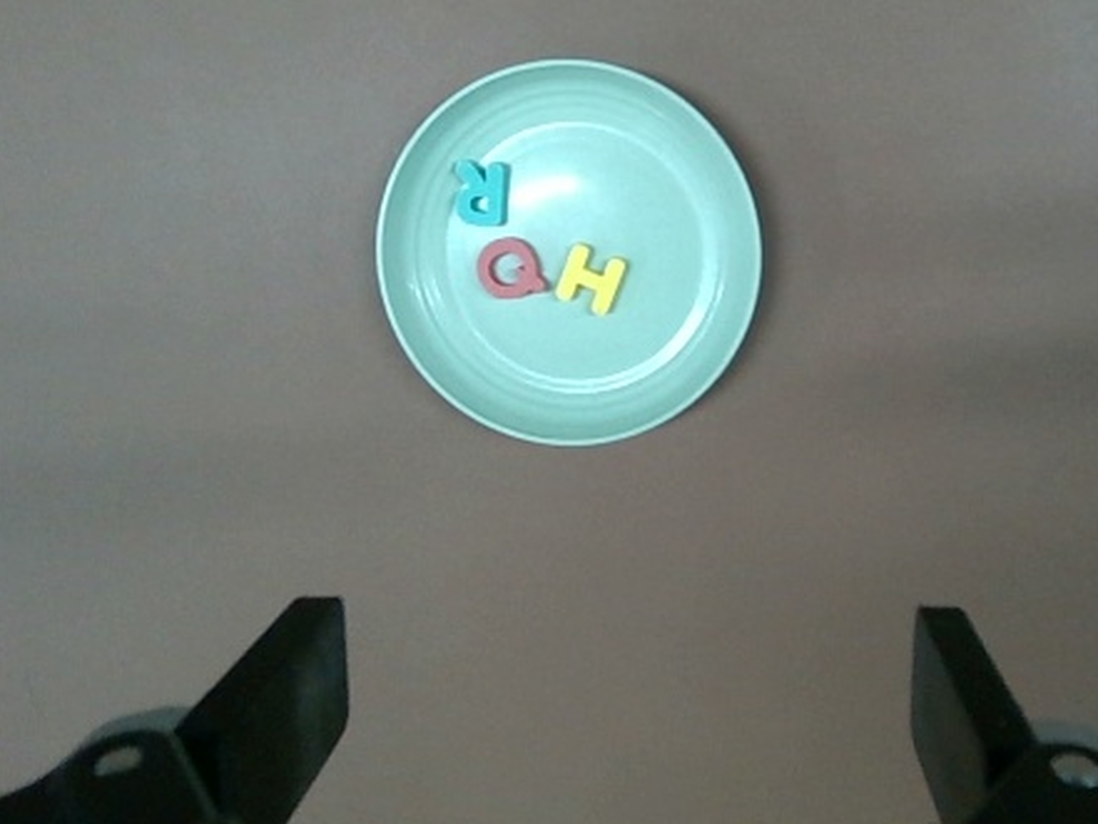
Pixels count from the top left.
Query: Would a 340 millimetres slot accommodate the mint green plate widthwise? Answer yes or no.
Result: Yes
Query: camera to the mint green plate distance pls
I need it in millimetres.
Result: ~511 millimetres
